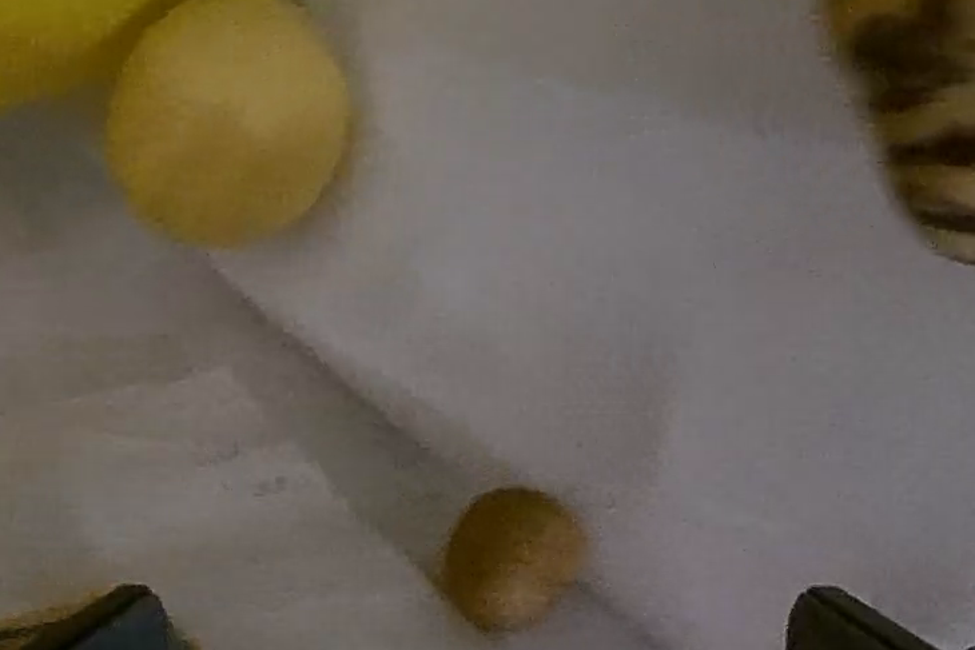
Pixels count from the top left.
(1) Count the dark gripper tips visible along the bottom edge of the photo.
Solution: There are two dark gripper tips.
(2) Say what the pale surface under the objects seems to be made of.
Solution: It seems to be made of creased cloth.
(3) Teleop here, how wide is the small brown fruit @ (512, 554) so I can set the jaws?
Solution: Roughly 0.03 m
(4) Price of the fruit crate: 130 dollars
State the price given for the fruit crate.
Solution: 130 dollars
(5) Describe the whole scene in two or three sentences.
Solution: A pale, creased surface holds a yellowish round object at the upper left and a smaller brown round object near the bottom centre. Part of a bright yellow object shows in the top left corner, and something with dark and tan markings is cut off at the upper right. Two dark gripper tips poke in along the bottom edge.
